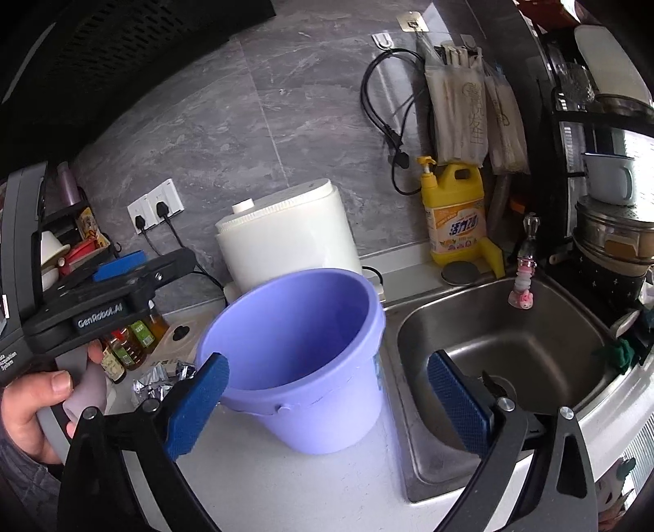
Is pixel (281, 157) less than 1 metre from the camera? Answer: yes
Check if pixel (366, 470) is closer to camera than pixel (267, 447). Answer: yes
What depth would a depth sensor at the camera report for pixel (338, 442) in m? Answer: about 0.230 metres
From the camera, how far is pixel (151, 323) in m? Answer: about 0.584 metres
Let me know the depth of pixel (321, 283). (in m) Answer: about 0.313 metres
What's the depth to pixel (127, 390) in m? Answer: about 0.448 metres
how far between pixel (281, 157) and pixel (151, 323)
(in m) Answer: about 0.571 metres
